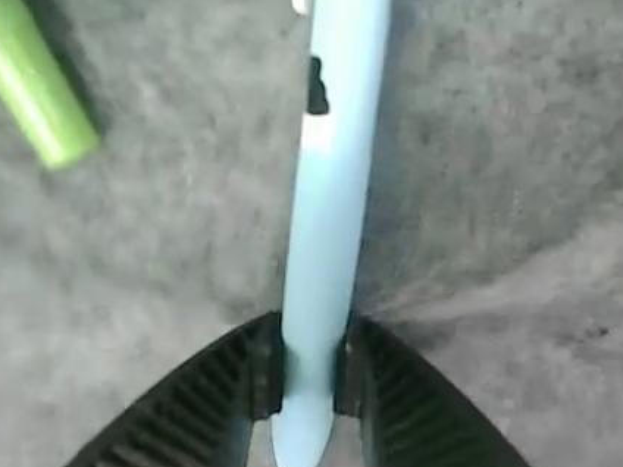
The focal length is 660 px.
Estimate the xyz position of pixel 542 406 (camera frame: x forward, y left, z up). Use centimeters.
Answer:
(12.9, -4.6, -3.4)

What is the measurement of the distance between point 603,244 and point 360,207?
0.144 ft

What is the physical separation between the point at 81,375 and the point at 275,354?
0.045 m

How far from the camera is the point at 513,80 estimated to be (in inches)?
4.14

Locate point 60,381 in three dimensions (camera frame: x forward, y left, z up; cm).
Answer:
(13.7, 5.0, -3.0)

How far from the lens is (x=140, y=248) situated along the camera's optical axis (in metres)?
0.124

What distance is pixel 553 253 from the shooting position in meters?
0.116

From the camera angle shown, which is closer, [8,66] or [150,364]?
[8,66]

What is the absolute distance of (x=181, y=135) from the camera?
11.4 centimetres

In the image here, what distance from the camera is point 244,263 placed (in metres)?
0.123

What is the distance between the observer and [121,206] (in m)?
0.120

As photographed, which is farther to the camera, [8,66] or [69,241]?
[69,241]

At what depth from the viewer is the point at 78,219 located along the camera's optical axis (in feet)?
0.401

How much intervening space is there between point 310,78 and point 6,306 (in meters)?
0.075

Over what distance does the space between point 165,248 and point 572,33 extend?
79mm

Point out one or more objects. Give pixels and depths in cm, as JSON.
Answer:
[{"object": "highlighter", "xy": [21, 77], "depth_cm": 10.5}, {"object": "light-blue pen", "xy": [337, 127], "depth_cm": 10.1}]

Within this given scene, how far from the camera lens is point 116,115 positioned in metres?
0.114
